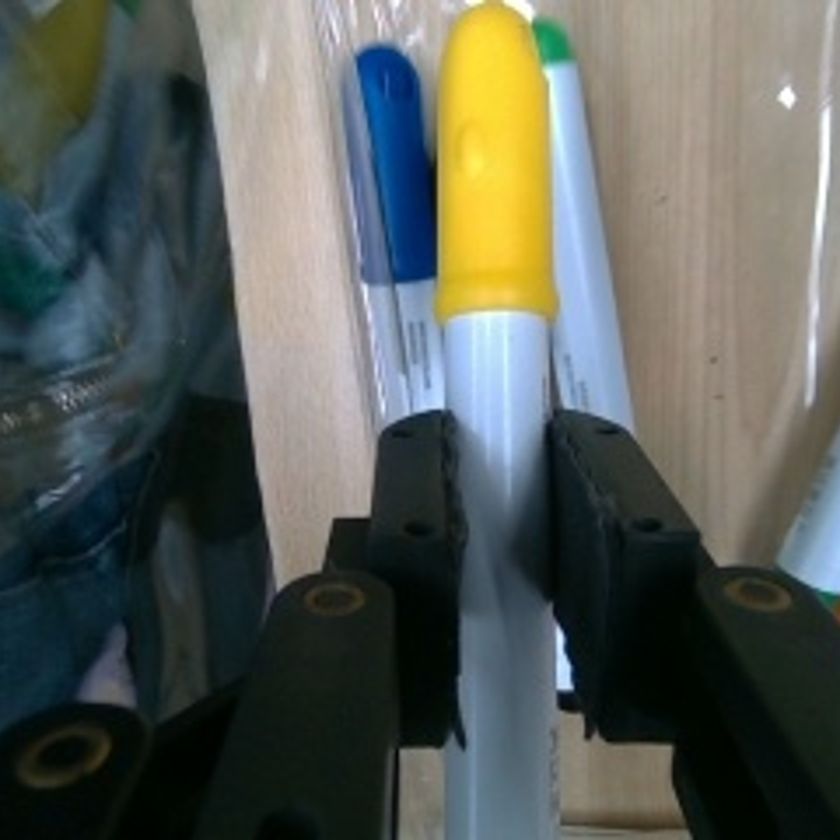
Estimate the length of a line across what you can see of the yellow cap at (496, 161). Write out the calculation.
Real span ~ 1.6 cm
Opposite edges: (438, 163), (547, 160)
Span in the image = sqrt((547 - 438)**2 + (163 - 160)**2) = 109 px
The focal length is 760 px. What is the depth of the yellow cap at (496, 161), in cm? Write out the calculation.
Depth = focal length * real span / span in the image = 760 * 1.6 / 109 = 11.2 cm
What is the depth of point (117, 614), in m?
0.250
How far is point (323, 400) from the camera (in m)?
0.186
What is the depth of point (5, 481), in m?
0.226
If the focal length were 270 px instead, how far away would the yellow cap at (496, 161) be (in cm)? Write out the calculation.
Depth = focal length * real span / span in the image = 270 * 1.6 / 109 = 4.0 cm
